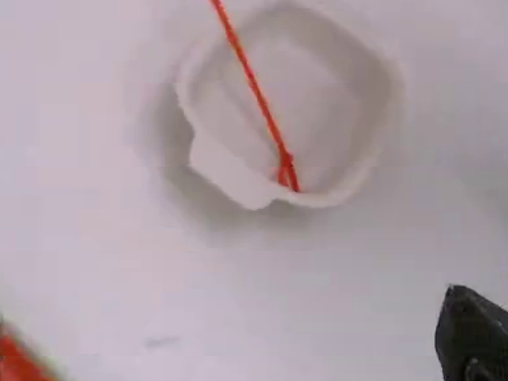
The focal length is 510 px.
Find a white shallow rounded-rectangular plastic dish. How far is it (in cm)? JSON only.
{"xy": [334, 92], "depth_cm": 44.3}
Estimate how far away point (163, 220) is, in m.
0.324
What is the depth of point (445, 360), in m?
0.093
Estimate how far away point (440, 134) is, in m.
0.463
